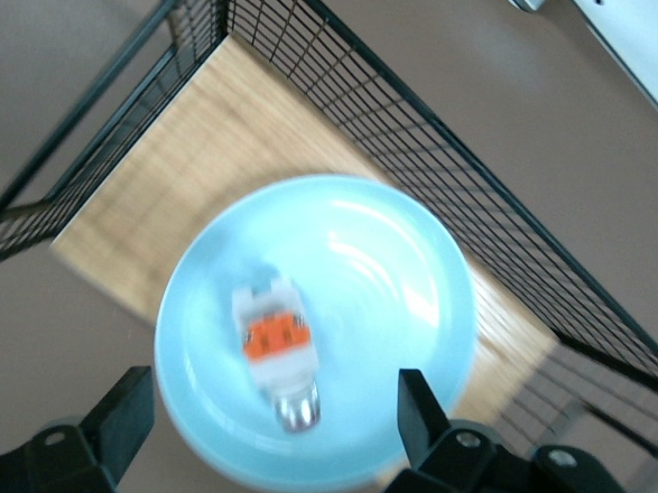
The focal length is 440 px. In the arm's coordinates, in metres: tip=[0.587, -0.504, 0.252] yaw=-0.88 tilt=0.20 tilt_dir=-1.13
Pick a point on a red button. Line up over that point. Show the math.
Red button: pixel (275, 343)
Where the gripper would land: (260, 339)
Error right in the picture ≈ 0.008 m
Error up in the picture ≈ -0.003 m
Picture right, in the arm's axes = (cos(yaw), sin(yaw)) = (cos(-0.88), sin(-0.88)) = (0.637, -0.771)
Picture up, in the arm's axes = (-sin(yaw), cos(yaw)) = (0.771, 0.637)
Move = error right * picture right + error up * picture up = 0.008 * (0.637, -0.771) + (-0.003) * (0.771, 0.637) = (0.003, -0.008) m
Goal = tip + move = (0.587, -0.504) + (0.003, -0.008) = (0.590, -0.512) m
Length of the move = sqrt(0.003^2 + (-0.008)^2) = 0.009 m
Lined up before the move (within 0.02 m)? 0.009 < 0.02, so yes
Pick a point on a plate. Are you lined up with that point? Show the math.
Plate: pixel (389, 294)
Where the gripper would land: (260, 339)
Error right in the picture ≈ 0.082 m
Error up in the picture ≈ 0.009 m
Picture right, in the arm's axes = (cos(yaw), sin(yaw)) = (cos(-0.88), sin(-0.88)) = (0.637, -0.771)
Picture up, in the arm's axes = (-sin(yaw), cos(yaw)) = (0.771, 0.637)
Move = error right * picture right + error up * picture up = 0.082 * (0.637, -0.771) + 0.009 * (0.771, 0.637) = (0.059, -0.057) m
Goal = tip + move = (0.587, -0.504) + (0.059, -0.057) = (0.646, -0.561) m
Length of the move = sqrt(0.059^2 + (-0.057)^2) = 0.082 m
Lined up (within 0.02 m)? 0.082 >= 0.02, so no
